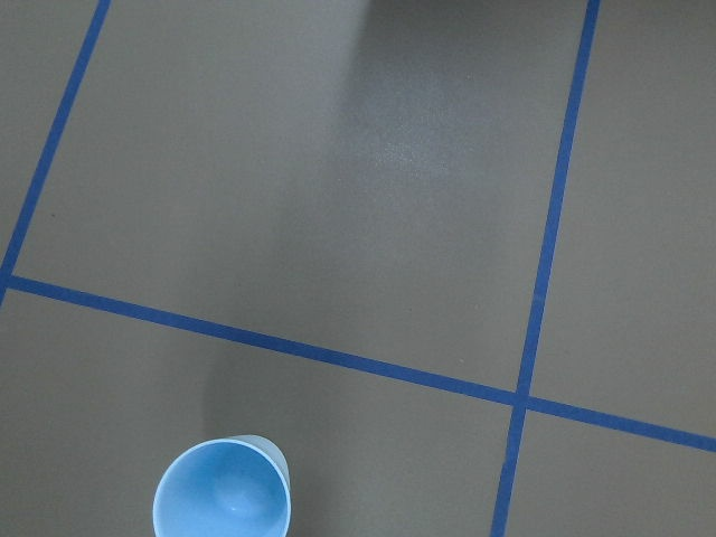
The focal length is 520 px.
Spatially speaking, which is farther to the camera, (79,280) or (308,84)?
(308,84)

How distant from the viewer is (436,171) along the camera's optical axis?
412mm

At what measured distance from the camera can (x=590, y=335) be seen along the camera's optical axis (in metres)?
0.395

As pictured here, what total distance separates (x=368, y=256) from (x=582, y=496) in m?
0.236

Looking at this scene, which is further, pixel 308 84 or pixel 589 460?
pixel 308 84

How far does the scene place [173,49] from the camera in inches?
16.67

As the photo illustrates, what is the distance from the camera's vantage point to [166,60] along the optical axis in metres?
0.422

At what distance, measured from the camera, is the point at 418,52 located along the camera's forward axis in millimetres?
428

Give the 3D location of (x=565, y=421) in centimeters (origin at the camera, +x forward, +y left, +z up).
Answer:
(38.5, -15.4, -11.5)

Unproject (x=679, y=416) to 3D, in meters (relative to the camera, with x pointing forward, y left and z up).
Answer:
(0.387, -0.242, -0.113)

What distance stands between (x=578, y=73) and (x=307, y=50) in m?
0.227

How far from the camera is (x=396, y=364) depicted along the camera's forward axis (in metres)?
0.388

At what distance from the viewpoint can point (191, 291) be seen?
393mm

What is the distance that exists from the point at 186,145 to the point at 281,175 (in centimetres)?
8.0

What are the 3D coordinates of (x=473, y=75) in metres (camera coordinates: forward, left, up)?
(0.426, -0.095, 0.158)

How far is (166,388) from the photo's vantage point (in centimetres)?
38.1

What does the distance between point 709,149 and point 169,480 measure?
0.470 metres

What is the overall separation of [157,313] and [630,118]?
409 millimetres

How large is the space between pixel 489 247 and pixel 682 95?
0.212 m

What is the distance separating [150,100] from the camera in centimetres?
41.6

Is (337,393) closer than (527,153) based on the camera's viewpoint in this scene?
Yes
